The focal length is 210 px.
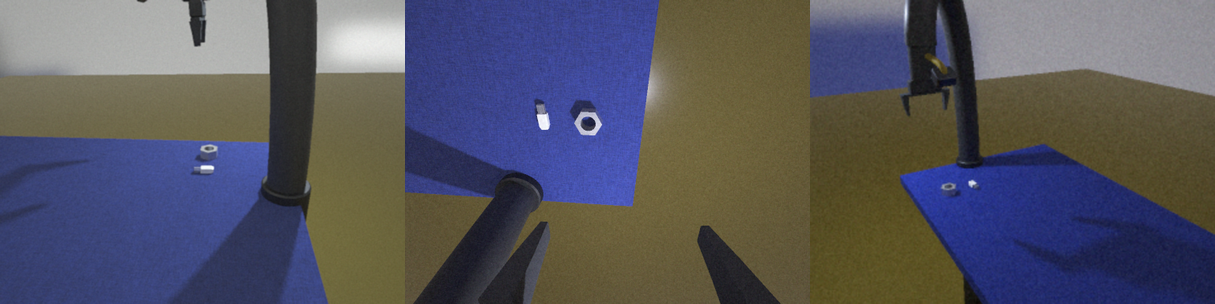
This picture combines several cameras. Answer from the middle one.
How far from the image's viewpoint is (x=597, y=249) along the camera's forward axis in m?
1.476

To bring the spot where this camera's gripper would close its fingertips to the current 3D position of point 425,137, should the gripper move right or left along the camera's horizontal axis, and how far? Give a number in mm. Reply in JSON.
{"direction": "left", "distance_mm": 338}

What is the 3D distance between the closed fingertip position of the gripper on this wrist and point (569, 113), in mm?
262

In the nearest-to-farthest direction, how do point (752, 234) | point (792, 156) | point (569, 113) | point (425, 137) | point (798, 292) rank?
point (569, 113) → point (425, 137) → point (792, 156) → point (752, 234) → point (798, 292)

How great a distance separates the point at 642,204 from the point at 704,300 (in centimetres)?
112.4

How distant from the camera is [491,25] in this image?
0.981 feet

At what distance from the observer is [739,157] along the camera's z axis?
110.2 cm

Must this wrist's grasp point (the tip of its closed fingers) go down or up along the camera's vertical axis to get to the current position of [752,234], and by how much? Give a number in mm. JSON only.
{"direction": "down", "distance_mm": 475}

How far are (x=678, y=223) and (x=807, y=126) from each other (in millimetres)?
819

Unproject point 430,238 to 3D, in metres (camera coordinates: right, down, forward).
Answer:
(-1.239, 0.599, 1.495)

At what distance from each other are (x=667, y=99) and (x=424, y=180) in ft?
2.933

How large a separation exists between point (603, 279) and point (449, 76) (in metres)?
1.716

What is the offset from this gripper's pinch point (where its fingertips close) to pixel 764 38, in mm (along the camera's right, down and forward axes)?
(616, -496, 725)

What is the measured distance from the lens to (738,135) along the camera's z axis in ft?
3.439

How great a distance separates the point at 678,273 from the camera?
156.5 centimetres

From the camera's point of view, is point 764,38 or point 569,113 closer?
point 569,113

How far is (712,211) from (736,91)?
702 mm

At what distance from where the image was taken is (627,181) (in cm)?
41.4

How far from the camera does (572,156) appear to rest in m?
0.392

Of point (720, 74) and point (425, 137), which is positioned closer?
point (425, 137)

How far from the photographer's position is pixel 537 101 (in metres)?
0.347

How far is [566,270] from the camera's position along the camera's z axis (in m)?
1.602

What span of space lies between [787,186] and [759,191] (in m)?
0.141

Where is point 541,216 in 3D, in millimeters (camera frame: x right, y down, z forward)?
(-418, 408, 1355)

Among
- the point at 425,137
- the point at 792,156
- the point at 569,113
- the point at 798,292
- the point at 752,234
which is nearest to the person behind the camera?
the point at 569,113

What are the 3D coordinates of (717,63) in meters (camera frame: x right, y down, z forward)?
(0.461, -0.371, 0.902)
